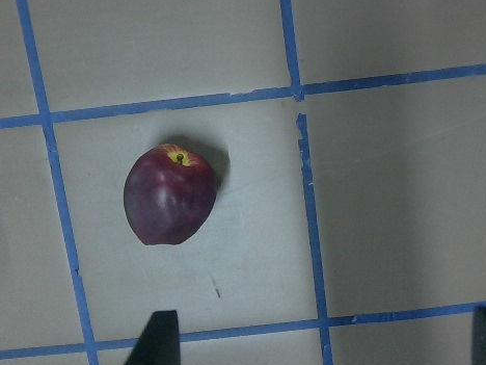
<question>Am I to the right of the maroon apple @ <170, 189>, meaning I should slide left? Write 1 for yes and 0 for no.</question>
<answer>1</answer>
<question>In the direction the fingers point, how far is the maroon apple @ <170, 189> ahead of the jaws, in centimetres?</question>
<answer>Around 23.7 centimetres to go.</answer>
